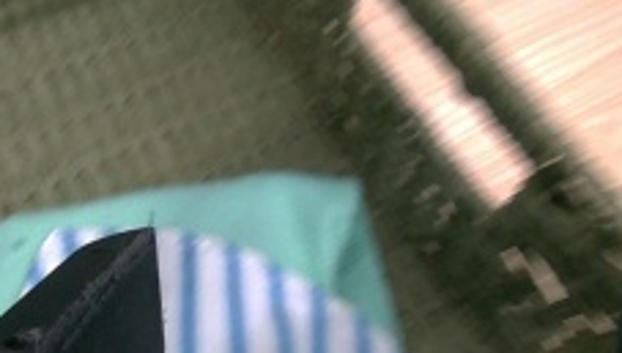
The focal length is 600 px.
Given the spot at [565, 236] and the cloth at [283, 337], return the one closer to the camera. Should be the spot at [565, 236].
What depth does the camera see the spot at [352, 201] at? About 24.3 cm from the camera.
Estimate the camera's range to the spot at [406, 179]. Depth: 21.8 cm.
